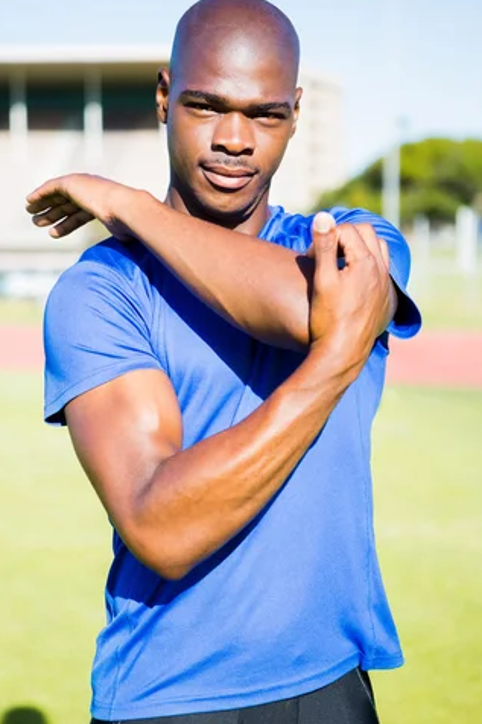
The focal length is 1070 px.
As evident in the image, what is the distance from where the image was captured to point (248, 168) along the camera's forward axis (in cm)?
193

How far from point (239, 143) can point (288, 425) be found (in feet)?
1.84

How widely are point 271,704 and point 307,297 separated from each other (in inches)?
28.7

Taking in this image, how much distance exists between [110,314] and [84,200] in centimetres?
35

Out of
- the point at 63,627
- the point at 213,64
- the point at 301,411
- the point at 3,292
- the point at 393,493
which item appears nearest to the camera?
the point at 301,411

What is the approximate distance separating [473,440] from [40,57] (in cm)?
3842

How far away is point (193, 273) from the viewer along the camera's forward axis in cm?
179

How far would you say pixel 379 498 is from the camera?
885 cm

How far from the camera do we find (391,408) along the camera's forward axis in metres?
14.3

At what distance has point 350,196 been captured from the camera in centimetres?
6475

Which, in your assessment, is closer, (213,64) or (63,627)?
(213,64)

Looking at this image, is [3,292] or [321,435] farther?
[3,292]

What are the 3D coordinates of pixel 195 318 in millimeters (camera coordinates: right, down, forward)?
(-81, -77, 1901)

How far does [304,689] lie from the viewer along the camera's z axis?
188 cm

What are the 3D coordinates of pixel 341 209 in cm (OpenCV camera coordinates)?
(21, -32, 227)

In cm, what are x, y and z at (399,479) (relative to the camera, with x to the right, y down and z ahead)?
(141, 105, 959)

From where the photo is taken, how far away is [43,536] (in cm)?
759

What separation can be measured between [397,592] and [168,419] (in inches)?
192

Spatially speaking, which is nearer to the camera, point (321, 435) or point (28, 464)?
point (321, 435)

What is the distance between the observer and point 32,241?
47155 mm

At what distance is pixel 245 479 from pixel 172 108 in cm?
76

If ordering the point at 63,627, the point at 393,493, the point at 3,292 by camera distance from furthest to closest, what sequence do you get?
1. the point at 3,292
2. the point at 393,493
3. the point at 63,627

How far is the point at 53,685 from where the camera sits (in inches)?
195
